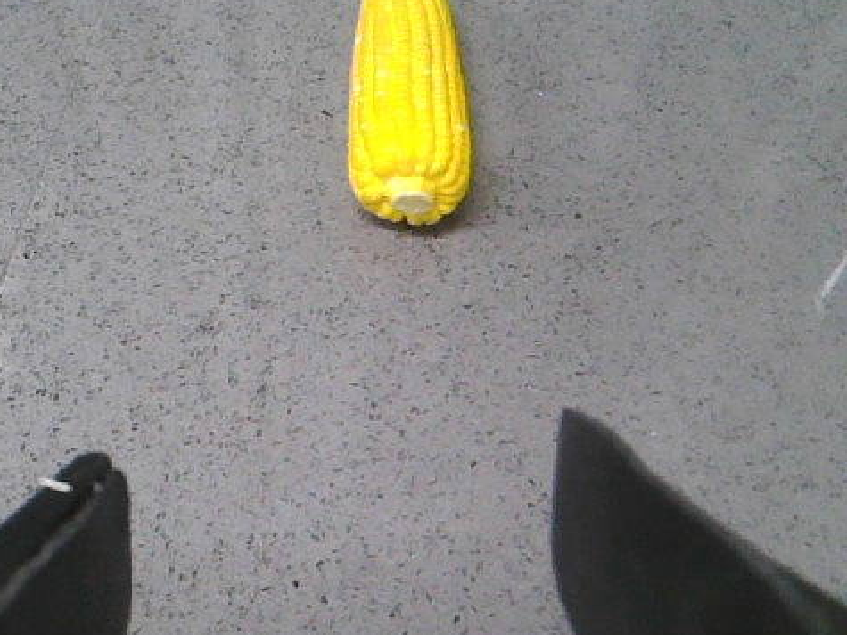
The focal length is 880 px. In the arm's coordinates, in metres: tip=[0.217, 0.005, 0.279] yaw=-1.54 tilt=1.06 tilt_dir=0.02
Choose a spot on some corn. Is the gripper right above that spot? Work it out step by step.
Corn: at (409, 152)
Where the gripper would land: below the picture
Offset right in the picture ≈ 0.027 m
Offset up in the picture ≈ 0.208 m
Picture right, in the arm's axes = (cos(yaw), sin(yaw)) = (cos(-1.54), sin(-1.54)) = (0.031, -1.000)
Picture up, in the arm's axes = (-sin(yaw), cos(yaw)) = (1.000, 0.031)
Move = offset right × picture right + offset up × picture up = 0.027 × (0.031, -1.000) + 0.208 × (1.000, 0.031) = (0.209, -0.021) m
Goal = tip + move = (0.217, 0.005) + (0.209, -0.021) = (0.426, -0.016) m
Length of the move = √(0.209² + (-0.021)²) = 0.210 m
Lined up (within 0.02 m)? 0.210 ≥ 0.02, so no
